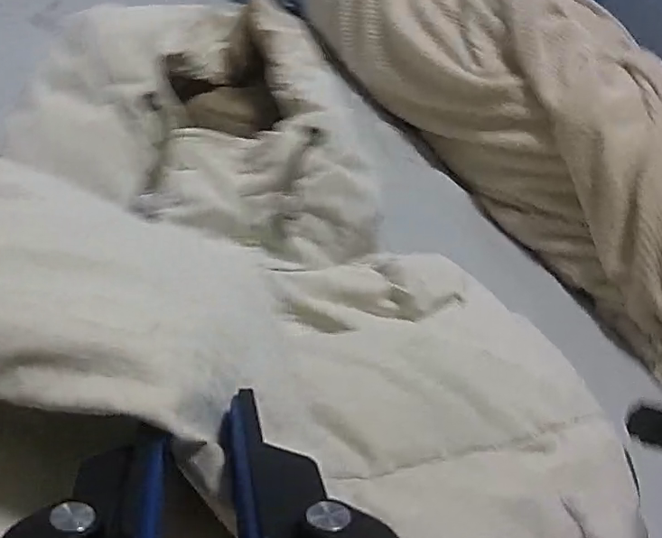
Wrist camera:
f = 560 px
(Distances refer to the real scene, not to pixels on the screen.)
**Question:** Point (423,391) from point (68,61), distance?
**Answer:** 11.5 inches

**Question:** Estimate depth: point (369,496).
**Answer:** 9.0 inches

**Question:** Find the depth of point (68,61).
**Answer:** 12.1 inches

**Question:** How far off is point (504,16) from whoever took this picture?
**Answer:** 29.6 inches

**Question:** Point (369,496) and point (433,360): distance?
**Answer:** 4.2 inches

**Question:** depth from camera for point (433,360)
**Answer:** 12.4 inches

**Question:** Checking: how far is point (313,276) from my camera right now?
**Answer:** 13.8 inches

